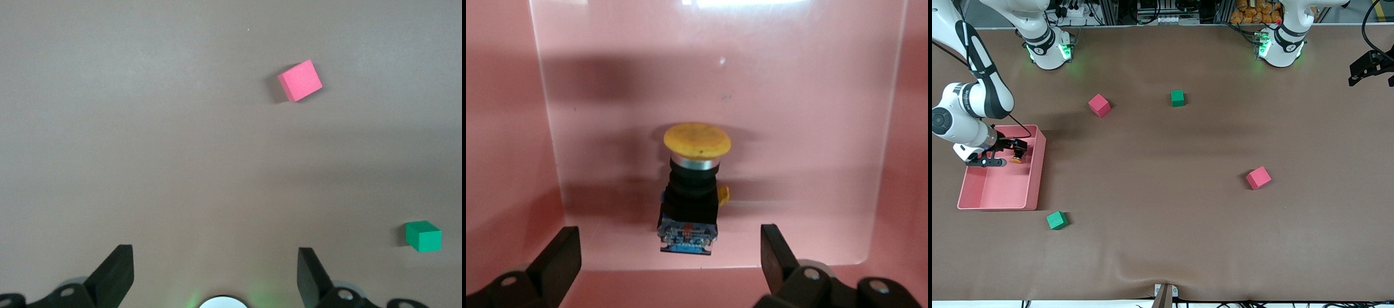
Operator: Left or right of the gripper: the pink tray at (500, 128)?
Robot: left
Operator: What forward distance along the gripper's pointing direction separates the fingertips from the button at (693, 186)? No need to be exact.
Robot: 21 millimetres
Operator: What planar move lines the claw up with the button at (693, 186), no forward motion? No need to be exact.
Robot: right 13 millimetres, up 18 millimetres
